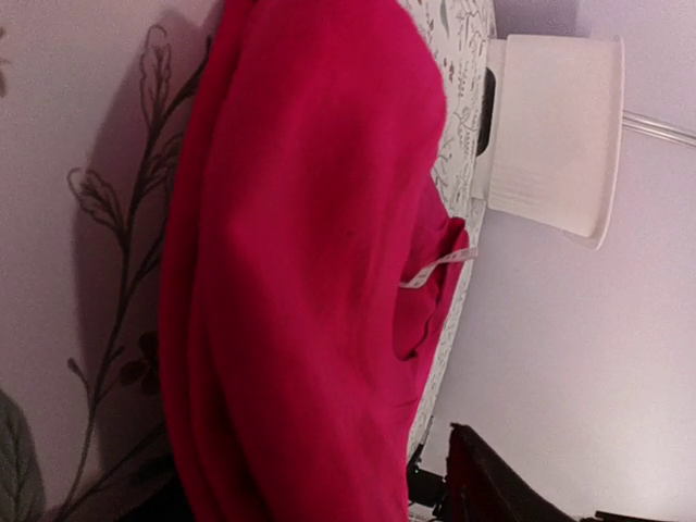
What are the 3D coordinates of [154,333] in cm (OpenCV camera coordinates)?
(-3.7, 1.5, 6.4)

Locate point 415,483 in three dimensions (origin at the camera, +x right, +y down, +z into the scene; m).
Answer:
(0.121, 0.387, 0.544)

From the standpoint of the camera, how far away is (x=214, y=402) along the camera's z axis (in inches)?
2.44

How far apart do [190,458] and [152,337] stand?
0.082ft

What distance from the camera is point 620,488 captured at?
56.7 centimetres

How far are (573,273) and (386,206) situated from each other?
71.4 centimetres

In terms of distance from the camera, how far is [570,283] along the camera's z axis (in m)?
0.66

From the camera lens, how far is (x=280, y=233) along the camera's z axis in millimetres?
70

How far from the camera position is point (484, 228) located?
742 mm

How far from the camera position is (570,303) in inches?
26.03

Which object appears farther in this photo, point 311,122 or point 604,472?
point 604,472

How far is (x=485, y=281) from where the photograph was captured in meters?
0.74

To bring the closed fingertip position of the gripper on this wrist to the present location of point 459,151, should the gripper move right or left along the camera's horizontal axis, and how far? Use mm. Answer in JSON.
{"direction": "right", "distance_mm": 101}

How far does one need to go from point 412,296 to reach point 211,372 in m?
0.13

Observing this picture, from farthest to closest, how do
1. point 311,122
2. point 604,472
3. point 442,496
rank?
1. point 604,472
2. point 442,496
3. point 311,122

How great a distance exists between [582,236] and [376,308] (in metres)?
0.37

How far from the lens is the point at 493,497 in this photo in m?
0.06

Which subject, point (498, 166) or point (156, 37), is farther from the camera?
point (498, 166)

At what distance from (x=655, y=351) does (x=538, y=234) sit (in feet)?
1.22

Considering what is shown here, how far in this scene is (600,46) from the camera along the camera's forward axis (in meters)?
0.31

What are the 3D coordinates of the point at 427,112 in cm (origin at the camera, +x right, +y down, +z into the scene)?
(2.8, -4.9, 11.9)

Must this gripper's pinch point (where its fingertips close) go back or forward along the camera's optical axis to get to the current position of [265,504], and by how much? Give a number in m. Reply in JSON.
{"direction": "back", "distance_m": 0.031}

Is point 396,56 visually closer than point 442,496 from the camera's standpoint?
Yes

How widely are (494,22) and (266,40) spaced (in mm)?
501

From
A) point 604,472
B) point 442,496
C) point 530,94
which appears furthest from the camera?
point 604,472

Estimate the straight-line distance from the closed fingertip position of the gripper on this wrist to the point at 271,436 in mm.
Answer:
40

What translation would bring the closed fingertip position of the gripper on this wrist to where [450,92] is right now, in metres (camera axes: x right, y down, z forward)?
(0.075, -0.168, 0.145)
